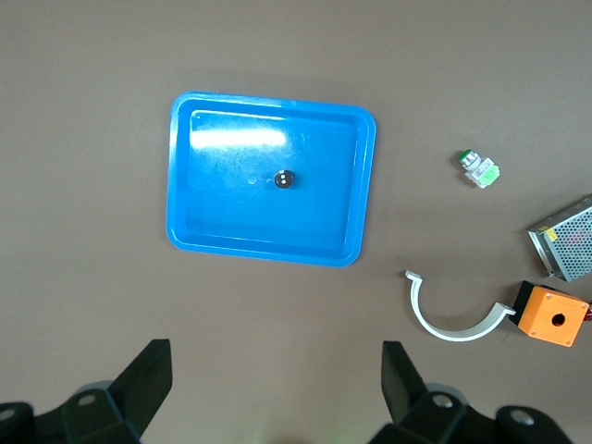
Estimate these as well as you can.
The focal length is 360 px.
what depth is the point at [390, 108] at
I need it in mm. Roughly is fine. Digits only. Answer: 590
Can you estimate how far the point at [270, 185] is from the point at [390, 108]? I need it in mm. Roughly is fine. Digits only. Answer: 237
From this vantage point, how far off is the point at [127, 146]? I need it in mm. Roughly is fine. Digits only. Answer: 621
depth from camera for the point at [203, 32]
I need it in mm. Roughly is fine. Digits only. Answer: 584
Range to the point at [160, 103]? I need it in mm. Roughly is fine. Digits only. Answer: 606
